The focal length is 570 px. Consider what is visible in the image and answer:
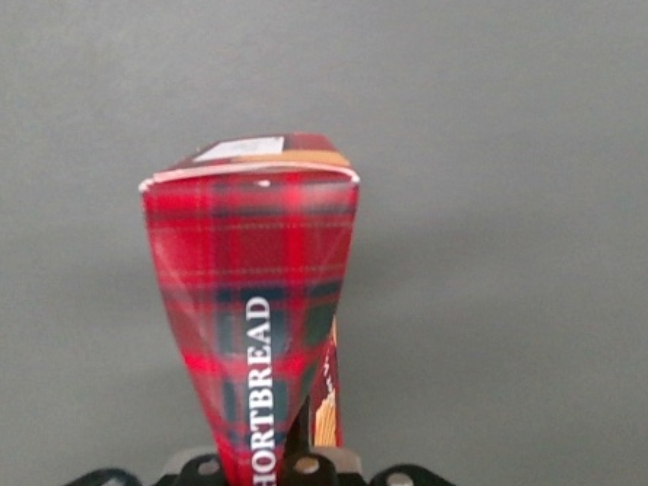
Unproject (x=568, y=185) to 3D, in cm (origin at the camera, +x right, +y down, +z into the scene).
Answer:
(14.3, -3.4, 33.4)

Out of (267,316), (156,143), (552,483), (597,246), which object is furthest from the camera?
(552,483)

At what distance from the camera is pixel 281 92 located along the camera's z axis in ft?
0.992

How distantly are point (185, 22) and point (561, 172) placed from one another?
22.7 centimetres

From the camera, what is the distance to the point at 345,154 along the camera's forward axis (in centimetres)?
31.4

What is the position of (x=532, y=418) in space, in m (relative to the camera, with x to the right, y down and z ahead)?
(0.132, 0.111, 0.361)

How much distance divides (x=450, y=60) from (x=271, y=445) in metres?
0.254

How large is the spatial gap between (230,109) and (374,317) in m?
0.144

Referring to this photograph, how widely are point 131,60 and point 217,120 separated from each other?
2.09 inches

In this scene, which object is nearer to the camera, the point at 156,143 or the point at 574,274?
the point at 156,143

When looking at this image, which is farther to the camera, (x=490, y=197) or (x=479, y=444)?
(x=479, y=444)

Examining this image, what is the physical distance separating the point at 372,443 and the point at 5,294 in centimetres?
23.0

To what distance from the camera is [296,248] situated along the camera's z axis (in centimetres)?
11.7

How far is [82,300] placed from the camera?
309 millimetres

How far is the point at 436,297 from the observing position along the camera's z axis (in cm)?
33.7

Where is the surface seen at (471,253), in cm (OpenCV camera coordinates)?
(8.6, 0.6, 33.4)

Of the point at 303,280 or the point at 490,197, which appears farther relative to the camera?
the point at 490,197

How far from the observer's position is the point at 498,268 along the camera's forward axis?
33.8cm

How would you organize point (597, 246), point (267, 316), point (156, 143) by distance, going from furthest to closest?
point (597, 246) > point (156, 143) > point (267, 316)

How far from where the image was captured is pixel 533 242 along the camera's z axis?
33.8 centimetres

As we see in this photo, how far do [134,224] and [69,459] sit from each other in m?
0.145

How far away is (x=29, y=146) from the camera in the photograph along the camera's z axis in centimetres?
29.0

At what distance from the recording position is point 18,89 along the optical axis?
0.285 meters
